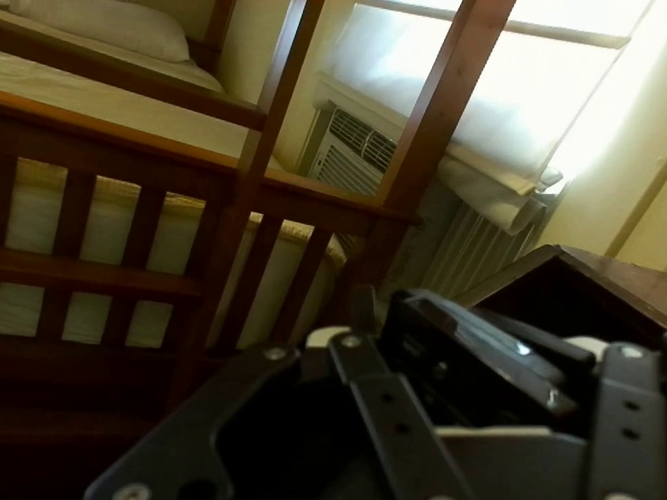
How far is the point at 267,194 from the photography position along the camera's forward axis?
813mm

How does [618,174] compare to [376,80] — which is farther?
[376,80]

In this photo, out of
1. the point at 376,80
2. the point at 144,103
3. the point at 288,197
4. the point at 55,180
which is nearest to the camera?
the point at 55,180

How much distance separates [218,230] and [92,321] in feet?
0.888

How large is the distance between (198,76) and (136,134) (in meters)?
1.568

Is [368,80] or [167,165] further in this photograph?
[368,80]

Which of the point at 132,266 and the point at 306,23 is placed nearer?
the point at 306,23

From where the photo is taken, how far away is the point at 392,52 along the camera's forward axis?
1.121 meters

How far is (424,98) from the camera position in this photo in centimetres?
86.3

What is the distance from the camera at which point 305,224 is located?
87.9 cm

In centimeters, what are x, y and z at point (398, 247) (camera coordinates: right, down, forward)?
(12.3, -0.5, 96.7)

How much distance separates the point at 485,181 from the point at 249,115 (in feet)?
1.274

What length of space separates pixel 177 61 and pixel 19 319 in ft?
5.478

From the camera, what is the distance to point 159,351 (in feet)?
2.932

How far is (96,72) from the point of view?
0.590 m

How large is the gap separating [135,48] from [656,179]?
6.721ft

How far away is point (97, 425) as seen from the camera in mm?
845

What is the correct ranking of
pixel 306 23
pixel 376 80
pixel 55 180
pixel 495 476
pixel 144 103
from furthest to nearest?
pixel 144 103 > pixel 376 80 > pixel 55 180 > pixel 306 23 > pixel 495 476

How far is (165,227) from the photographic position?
0.804 meters

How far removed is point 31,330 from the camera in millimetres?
808

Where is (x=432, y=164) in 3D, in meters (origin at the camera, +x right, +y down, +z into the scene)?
(0.176, -0.153, 0.911)

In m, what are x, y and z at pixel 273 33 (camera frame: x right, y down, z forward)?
(-0.219, -0.786, 1.853)

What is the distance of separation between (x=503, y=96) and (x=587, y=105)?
0.145m
